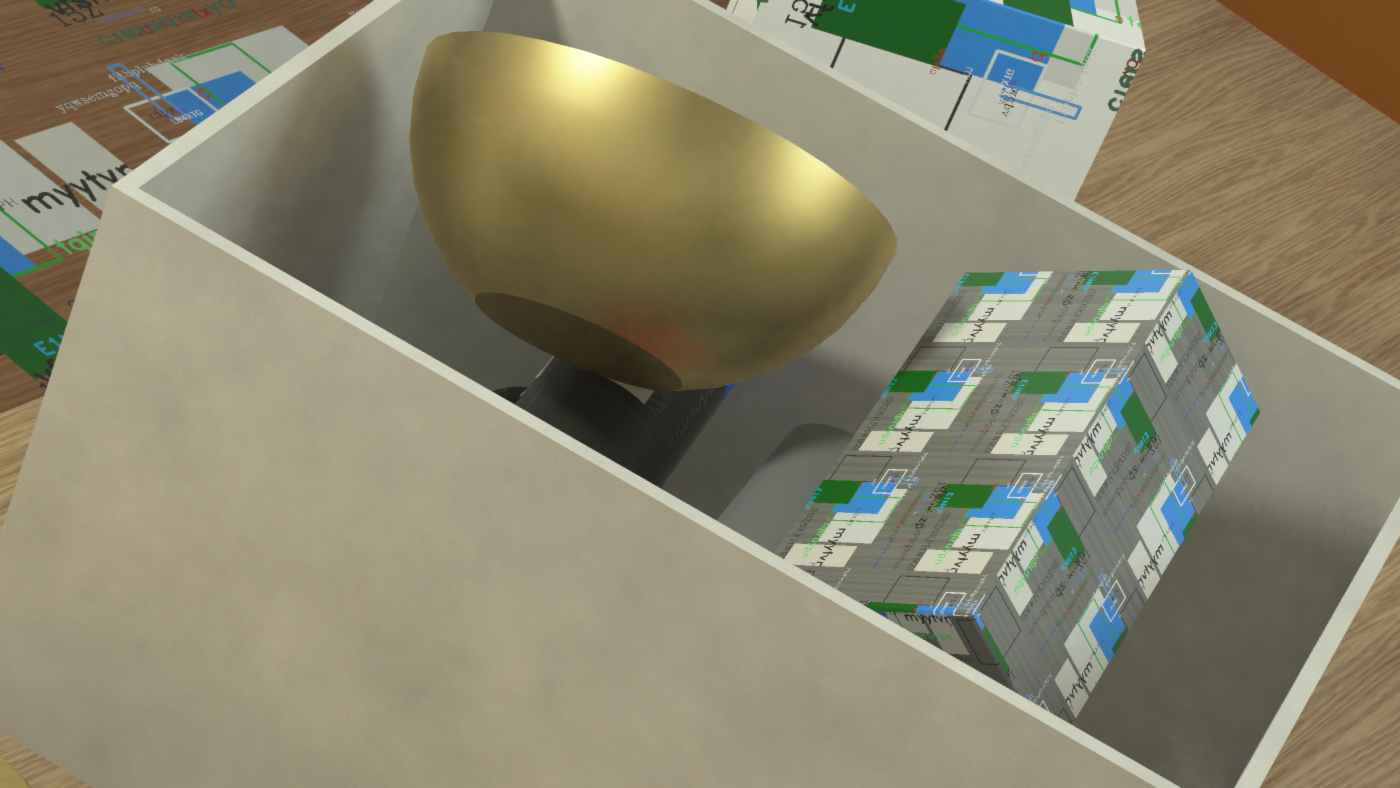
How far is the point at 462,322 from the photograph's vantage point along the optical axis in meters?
1.560

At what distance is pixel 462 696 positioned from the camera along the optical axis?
1258 millimetres

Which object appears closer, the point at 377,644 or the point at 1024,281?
the point at 377,644

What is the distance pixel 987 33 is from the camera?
159.0cm

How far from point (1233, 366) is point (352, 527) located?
311 millimetres

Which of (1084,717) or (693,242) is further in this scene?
(1084,717)

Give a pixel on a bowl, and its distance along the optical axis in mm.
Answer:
(632, 216), 1289 mm

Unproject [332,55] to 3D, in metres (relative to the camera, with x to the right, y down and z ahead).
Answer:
(-0.126, -0.116, 1.345)

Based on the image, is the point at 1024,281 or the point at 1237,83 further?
the point at 1237,83

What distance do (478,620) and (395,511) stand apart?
4.4 centimetres

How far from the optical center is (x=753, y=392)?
1520 millimetres

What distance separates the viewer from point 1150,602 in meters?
1.488

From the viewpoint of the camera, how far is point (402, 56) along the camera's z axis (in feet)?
4.664

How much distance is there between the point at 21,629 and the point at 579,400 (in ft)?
0.714

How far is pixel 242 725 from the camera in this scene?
130.0 centimetres

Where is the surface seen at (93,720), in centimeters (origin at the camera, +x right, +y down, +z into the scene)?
(-20.5, 11.0, 132.5)

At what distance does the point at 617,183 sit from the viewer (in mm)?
1286

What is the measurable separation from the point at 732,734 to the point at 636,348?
0.164 meters
